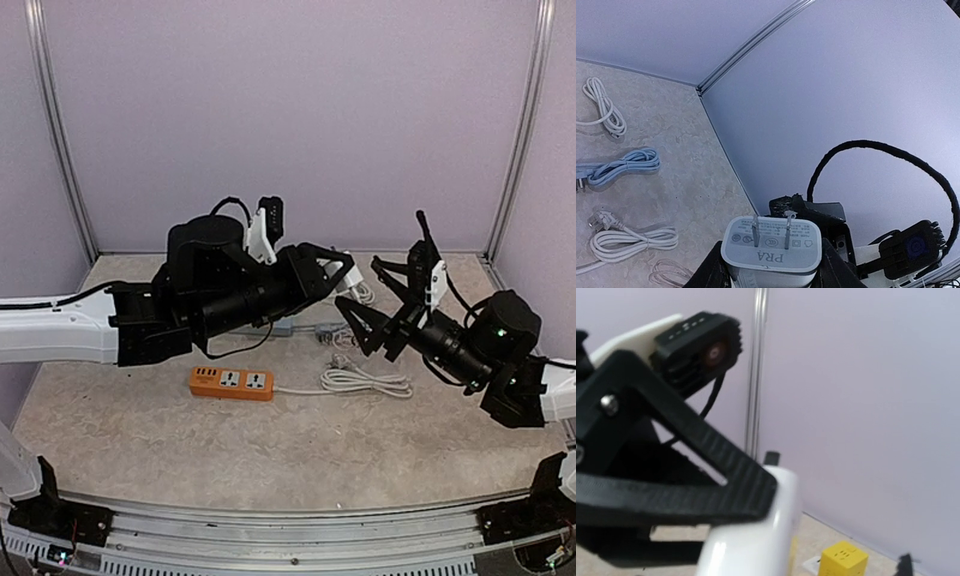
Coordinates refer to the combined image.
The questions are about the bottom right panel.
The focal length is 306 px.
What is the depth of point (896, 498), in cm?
62.5
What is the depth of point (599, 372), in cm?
9.6
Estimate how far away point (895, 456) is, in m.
0.622
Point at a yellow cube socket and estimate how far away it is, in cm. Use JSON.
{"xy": [843, 558], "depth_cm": 46.5}
